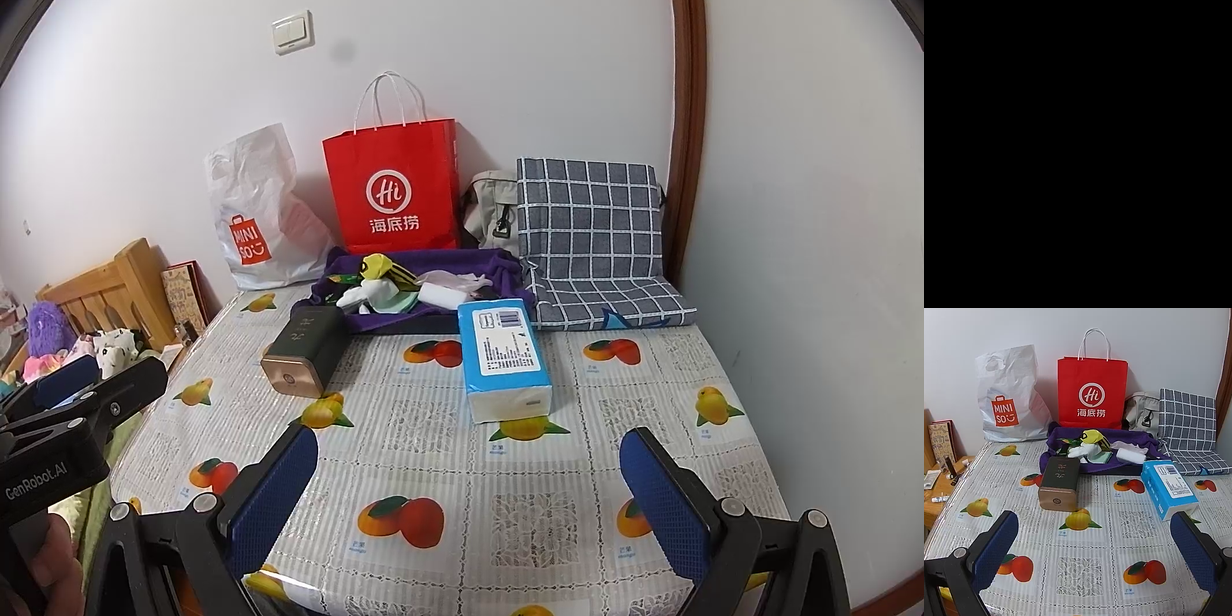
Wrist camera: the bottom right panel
Let me know the depth of the wooden nightstand @ (934,495). Round it. Reply in plain English.
Answer: 0.64 metres.
Let me know the depth of the spot at (1097,397). Round it. Reply in plain English.
Answer: 0.60 metres.
Let me know the depth of the spot at (1173,503). Round it. Reply in plain English.
Answer: 0.36 metres.
Let me know the depth of the blue checked cushion @ (1187,427). Round it. Reply in plain English.
Answer: 0.58 metres.
Let me know the depth of the spot at (1136,466). Round it. Reply in plain English.
Answer: 0.49 metres.
Let me know the depth of the spot at (1064,557). Round it. Reply in plain English.
Answer: 0.32 metres.
